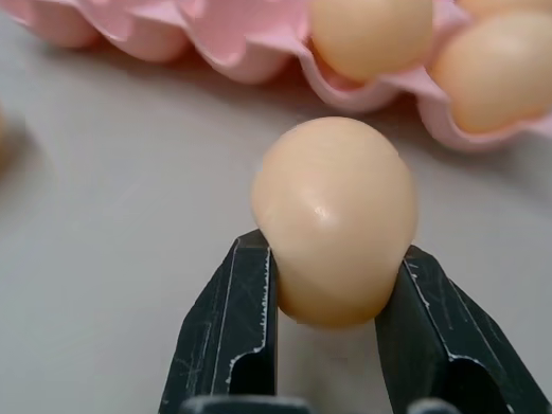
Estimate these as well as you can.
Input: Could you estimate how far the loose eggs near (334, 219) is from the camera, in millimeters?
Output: 79
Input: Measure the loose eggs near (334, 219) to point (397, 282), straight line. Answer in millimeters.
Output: 17
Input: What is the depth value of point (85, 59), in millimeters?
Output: 205
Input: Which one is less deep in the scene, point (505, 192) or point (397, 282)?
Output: point (397, 282)
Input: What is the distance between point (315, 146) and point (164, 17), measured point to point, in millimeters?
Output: 107
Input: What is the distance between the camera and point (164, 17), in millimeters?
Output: 164
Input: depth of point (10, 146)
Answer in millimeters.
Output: 167
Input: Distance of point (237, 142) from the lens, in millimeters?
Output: 168
